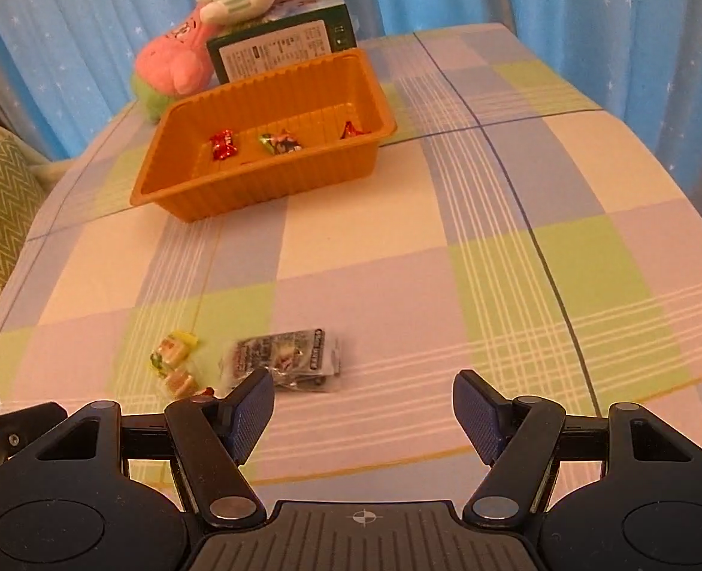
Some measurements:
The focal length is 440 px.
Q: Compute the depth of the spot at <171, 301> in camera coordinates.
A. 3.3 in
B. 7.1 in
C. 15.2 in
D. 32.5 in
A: C.
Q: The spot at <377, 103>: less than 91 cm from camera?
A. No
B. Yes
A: B.
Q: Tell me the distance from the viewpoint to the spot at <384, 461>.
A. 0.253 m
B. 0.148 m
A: A.
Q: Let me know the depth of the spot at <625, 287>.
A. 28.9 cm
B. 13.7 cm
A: A.
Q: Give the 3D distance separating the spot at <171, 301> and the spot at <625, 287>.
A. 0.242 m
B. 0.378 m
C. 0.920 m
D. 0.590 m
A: B.
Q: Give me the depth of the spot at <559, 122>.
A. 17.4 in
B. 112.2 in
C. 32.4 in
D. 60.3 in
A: A.
